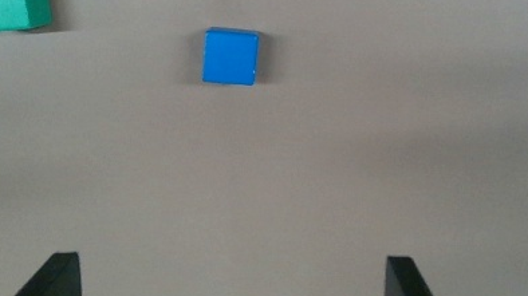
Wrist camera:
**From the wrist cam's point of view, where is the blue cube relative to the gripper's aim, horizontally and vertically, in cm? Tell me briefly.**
Go 2.4 centimeters left and 4.7 centimeters up.

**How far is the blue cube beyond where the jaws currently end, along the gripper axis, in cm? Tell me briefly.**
About 33.5 centimeters.

